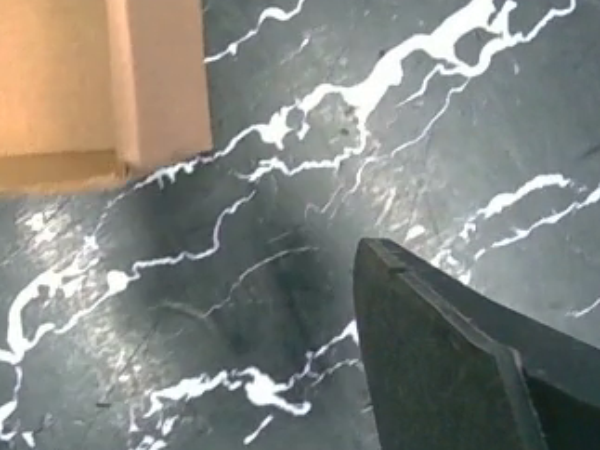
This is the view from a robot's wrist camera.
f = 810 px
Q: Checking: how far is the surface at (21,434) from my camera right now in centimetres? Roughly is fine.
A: approximately 26 cm
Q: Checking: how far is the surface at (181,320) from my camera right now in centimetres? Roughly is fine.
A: approximately 26 cm
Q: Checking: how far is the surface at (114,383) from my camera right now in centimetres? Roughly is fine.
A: approximately 26 cm
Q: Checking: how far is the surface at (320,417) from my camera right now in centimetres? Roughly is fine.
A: approximately 26 cm
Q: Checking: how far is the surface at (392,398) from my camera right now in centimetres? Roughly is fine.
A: approximately 13 cm
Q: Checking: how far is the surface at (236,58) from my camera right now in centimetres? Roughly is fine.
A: approximately 25 cm
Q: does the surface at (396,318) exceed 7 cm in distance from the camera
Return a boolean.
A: true
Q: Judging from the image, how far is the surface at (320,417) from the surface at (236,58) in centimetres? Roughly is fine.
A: approximately 11 cm
